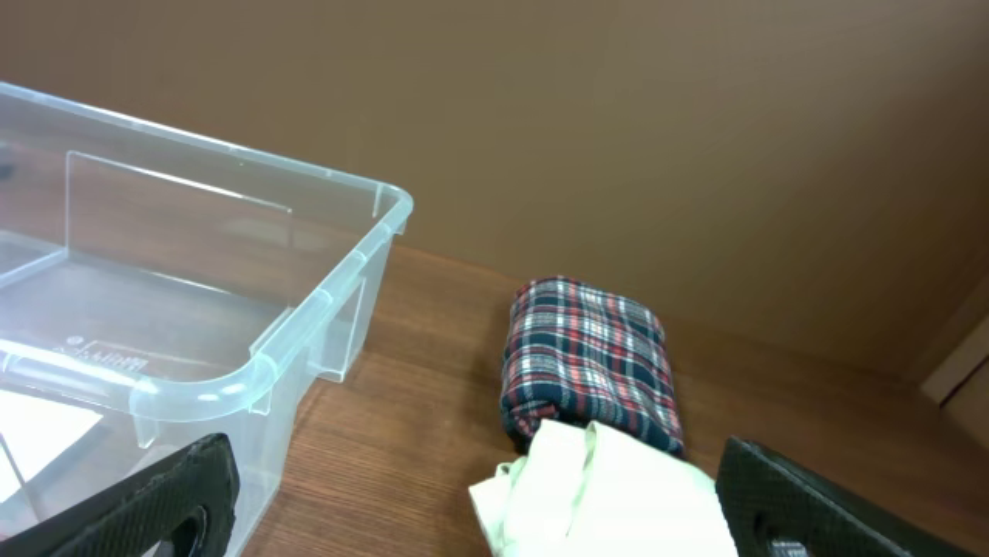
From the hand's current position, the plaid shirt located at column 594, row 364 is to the right.
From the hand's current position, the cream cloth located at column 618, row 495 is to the right.
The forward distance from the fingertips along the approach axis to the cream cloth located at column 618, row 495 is 12.5 centimeters.
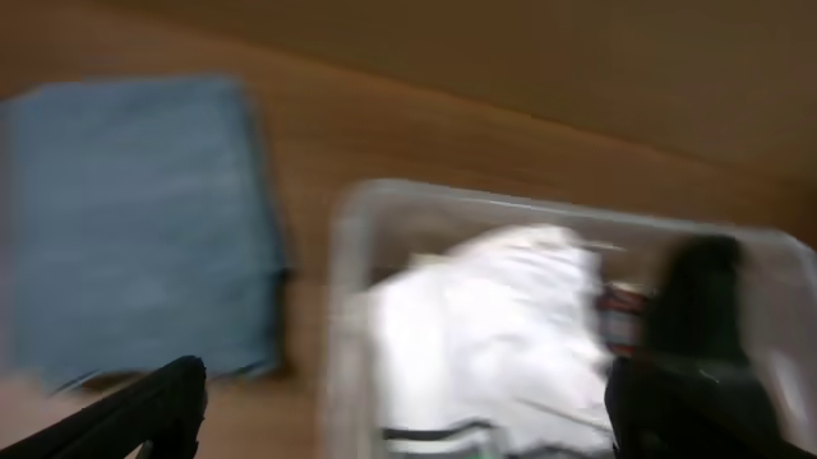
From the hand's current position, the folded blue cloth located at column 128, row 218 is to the left.
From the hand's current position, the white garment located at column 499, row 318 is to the right.
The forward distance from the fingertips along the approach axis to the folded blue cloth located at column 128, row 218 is 19.7 centimeters.
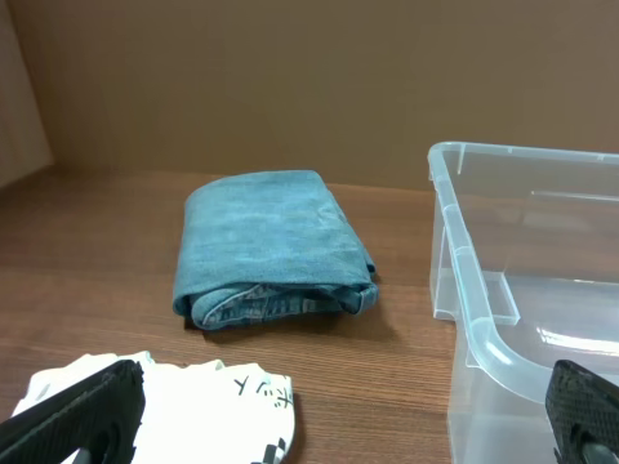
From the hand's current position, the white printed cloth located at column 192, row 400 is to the left.
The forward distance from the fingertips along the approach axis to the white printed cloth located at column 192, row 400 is 11.0 centimeters.
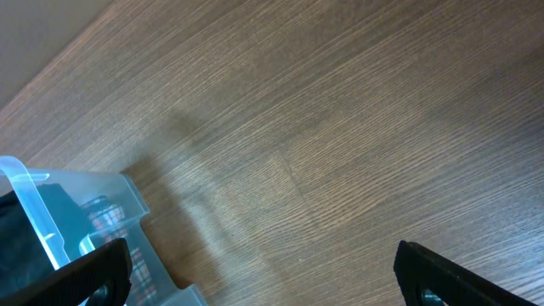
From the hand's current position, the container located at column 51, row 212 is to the left.
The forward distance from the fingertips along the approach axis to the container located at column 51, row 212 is 10.9 centimeters.
